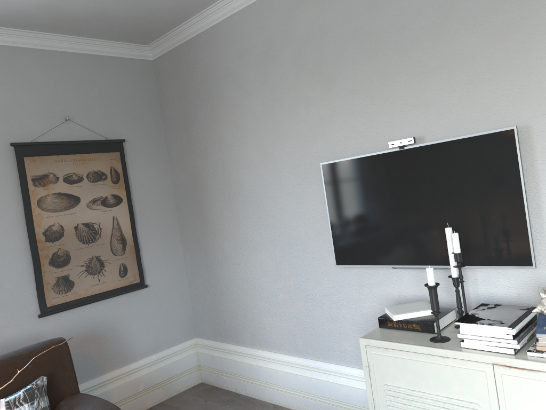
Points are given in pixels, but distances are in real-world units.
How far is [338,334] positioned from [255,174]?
1.15 metres

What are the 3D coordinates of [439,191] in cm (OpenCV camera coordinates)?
(79, -5, 226)

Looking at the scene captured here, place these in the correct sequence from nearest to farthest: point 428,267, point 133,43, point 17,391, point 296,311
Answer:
1. point 428,267
2. point 17,391
3. point 296,311
4. point 133,43

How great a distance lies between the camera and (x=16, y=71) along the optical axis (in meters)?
3.11

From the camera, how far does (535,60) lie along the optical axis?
1.94 metres

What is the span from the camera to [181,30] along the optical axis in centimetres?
345

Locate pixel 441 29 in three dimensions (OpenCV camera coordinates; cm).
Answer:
(78, -80, 219)

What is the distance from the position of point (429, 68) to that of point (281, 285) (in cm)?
163

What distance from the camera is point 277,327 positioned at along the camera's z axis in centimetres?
321

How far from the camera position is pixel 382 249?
2511mm

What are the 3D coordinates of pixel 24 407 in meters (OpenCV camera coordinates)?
(-1.18, 0.97, 2.24)

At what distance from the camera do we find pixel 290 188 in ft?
9.74

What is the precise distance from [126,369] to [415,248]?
7.54 ft

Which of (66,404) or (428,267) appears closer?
(428,267)

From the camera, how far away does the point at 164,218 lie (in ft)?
12.5

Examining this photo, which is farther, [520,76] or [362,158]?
[362,158]

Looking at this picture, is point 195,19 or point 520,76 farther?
point 195,19

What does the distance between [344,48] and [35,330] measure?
2584 mm

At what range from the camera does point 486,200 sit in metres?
2.11

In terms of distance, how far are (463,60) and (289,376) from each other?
7.15ft

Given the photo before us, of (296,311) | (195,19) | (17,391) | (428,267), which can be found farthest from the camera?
(195,19)

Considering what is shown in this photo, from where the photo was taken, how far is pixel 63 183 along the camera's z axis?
127 inches

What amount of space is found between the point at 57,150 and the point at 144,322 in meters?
1.41
